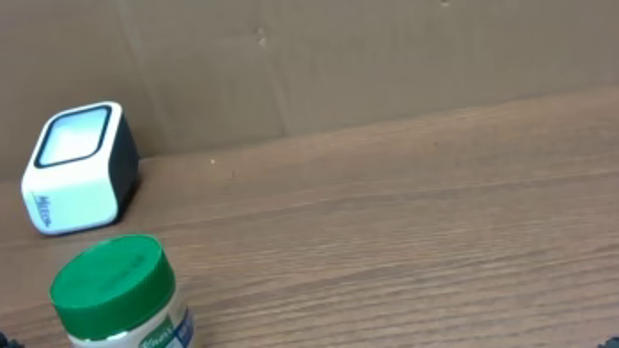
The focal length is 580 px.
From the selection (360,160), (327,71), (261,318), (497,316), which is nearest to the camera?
(497,316)

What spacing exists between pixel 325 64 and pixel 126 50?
0.223 metres

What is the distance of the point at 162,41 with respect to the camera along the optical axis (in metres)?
0.628

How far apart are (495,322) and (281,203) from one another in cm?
23.9

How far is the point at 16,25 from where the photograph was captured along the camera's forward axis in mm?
647

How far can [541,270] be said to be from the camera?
367 millimetres

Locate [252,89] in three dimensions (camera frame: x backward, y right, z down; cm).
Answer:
(-64.0, -6.2, -9.4)

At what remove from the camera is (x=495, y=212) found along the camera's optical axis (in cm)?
43.3

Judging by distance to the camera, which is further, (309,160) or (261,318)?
(309,160)

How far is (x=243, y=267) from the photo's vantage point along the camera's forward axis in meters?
0.450

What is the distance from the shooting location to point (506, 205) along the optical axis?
0.439 metres

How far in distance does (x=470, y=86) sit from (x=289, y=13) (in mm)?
204

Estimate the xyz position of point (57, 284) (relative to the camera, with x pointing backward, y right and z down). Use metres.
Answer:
(-0.330, -0.142, 0.063)

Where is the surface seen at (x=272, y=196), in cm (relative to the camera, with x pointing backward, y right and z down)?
(-54.1, -3.4, 2.0)

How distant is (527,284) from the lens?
359 mm

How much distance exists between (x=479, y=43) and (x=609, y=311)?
0.327 m

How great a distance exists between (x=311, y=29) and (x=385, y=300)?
322 mm

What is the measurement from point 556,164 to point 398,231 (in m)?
0.147

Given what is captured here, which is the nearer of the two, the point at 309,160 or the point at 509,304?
the point at 509,304

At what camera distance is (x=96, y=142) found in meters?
0.571

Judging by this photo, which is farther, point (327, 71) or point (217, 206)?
point (327, 71)

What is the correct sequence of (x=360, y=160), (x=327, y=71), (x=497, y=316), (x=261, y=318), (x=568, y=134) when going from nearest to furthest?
1. (x=497, y=316)
2. (x=261, y=318)
3. (x=568, y=134)
4. (x=360, y=160)
5. (x=327, y=71)

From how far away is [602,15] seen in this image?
1.783ft
